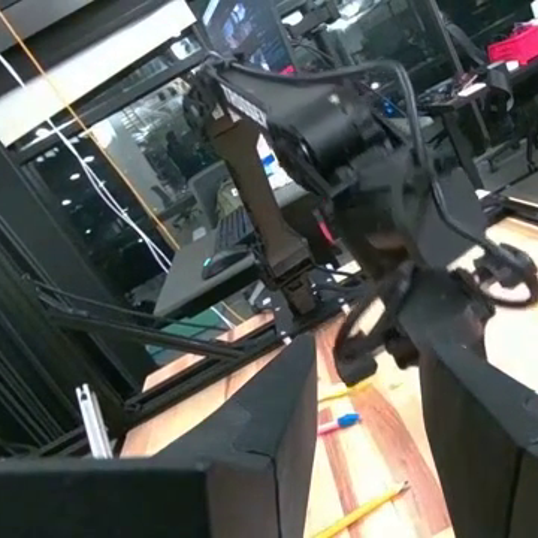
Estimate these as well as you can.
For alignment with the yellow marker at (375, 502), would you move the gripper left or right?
Right for the yellow marker at (375, 502).
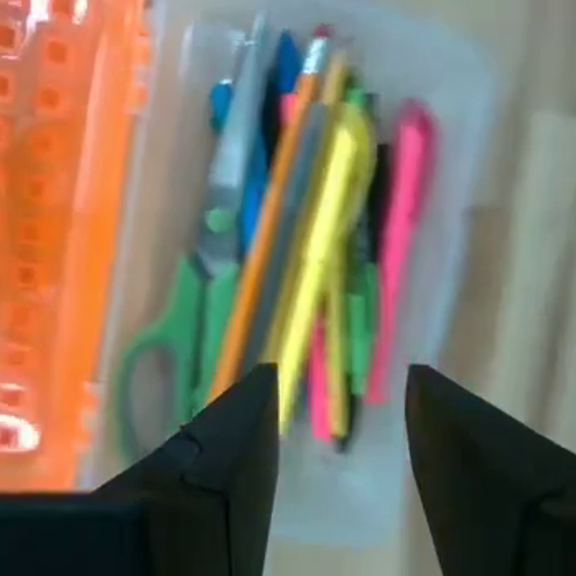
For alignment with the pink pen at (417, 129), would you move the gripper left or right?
Right for the pink pen at (417, 129).
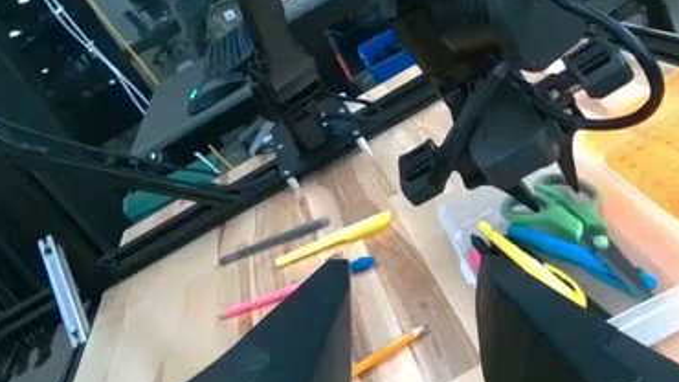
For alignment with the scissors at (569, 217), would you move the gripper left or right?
Right for the scissors at (569, 217).
